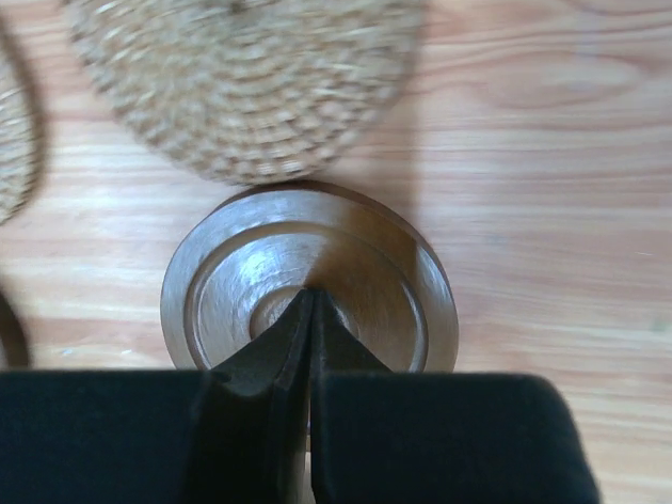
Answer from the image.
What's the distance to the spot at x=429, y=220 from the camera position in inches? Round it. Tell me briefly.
Its depth is about 5 inches.
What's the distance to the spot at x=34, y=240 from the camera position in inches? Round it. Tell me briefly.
Its depth is about 6 inches.
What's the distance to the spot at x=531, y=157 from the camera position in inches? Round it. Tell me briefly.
Its depth is about 5 inches.
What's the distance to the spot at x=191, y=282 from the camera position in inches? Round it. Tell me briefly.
Its depth is about 6 inches.
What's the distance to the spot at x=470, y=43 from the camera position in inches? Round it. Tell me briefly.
Its depth is about 5 inches.
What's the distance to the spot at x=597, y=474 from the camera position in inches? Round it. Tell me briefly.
Its depth is about 7 inches.
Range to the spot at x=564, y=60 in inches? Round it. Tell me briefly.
5 inches or so.
